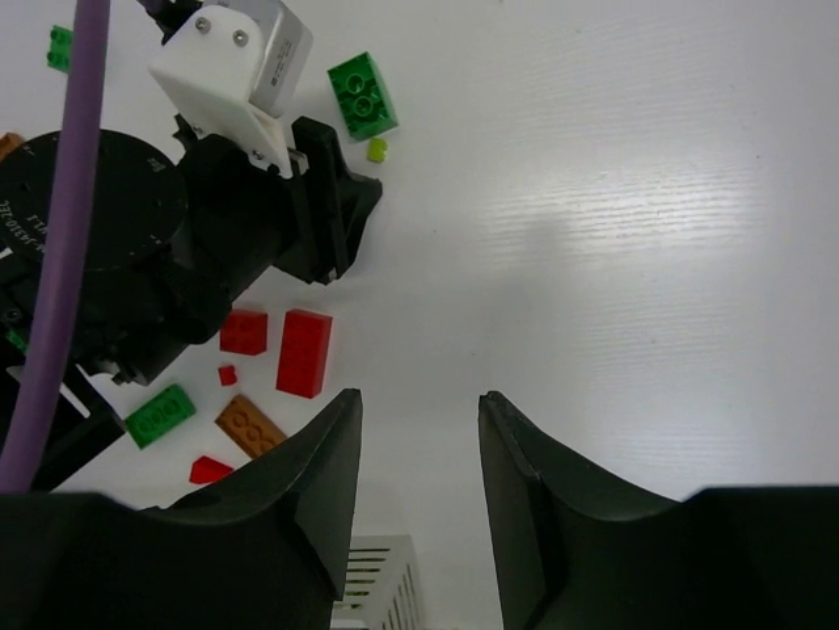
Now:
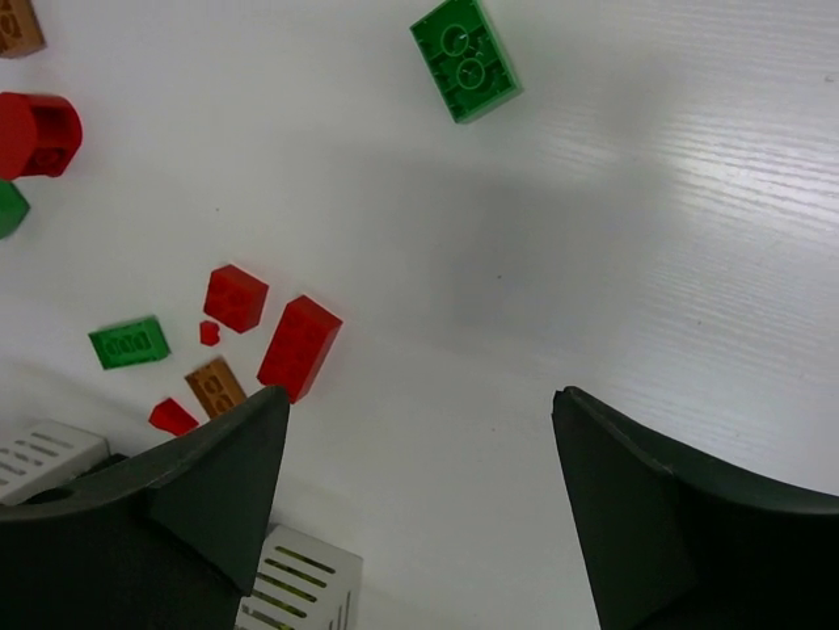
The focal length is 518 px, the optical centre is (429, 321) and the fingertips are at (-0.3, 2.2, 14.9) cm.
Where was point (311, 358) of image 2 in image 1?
[316, 358]
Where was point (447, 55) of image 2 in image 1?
[349, 92]
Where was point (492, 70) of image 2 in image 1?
[377, 106]
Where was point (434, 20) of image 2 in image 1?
[343, 69]
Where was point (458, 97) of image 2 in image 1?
[353, 120]
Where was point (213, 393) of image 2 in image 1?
[241, 426]
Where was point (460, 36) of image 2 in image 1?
[359, 81]
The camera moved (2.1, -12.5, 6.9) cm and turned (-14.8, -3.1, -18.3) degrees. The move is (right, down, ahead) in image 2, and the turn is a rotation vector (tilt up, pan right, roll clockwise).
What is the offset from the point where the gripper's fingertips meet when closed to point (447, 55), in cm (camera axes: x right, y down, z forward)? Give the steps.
In image 1: (349, 92)
Lens distortion: small
With the camera's turn undone = (349, 92) rotated by (14.8, 3.1, 18.3) degrees = (478, -102)
Disparity in y = -102 - 55 = -157 px
Pixels from centre = -102 - 321 = -423 px
Depth = (focal length × move down - pixels from centre × move ahead) / disparity = (518 × (-12.5) - (-423) × 6.9) / (-157) = (-6475 - (-2918.7)) / (-157) = -3556.3 / (-157) = 22.7 cm
Right of the camera = (x - centre x) × depth / focal length = (447 - 429) × 22.7 / 518 = 0.8 cm
Down from the camera = (y - centre y) × depth / focal length = (55 - 321) × 22.7 / 518 = -11.7 cm
From the fingertips = (right, down, depth) - fingertips = (0.8, -11.7, 22.7) - (-0.3, 2.2, 14.9) = (1.1, -13.9, 7.8) cm
Would the fingertips close on that exact spot? no
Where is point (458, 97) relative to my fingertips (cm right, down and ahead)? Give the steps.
In image 1: (353, 120)
Lens distortion: small
With the camera's turn undone = (353, 120) rotated by (14.8, 3.1, 18.3) degrees = (472, -64)
Disparity in y = -64 - 97 = -161 px
Pixels from centre = -64 - 321 = -385 px
Depth = (focal length × move down - pixels from centre × move ahead) / disparity = (518 × (-12.5) - (-385) × 6.9) / (-161) = (-6475 - (-2656.5)) / (-161) = -3818.5 / (-161) = 23.7 cm
Right of the camera = (x - centre x) × depth / focal length = (458 - 429) × 23.7 / 518 = 1.3 cm
Down from the camera = (y - centre y) × depth / focal length = (97 - 321) × 23.7 / 518 = -10.2 cm
From the fingertips = (right, down, depth) - fingertips = (1.3, -10.2, 23.7) - (-0.3, 2.2, 14.9) = (1.6, -12.4, 8.8) cm
Would the fingertips close on that exact spot? no
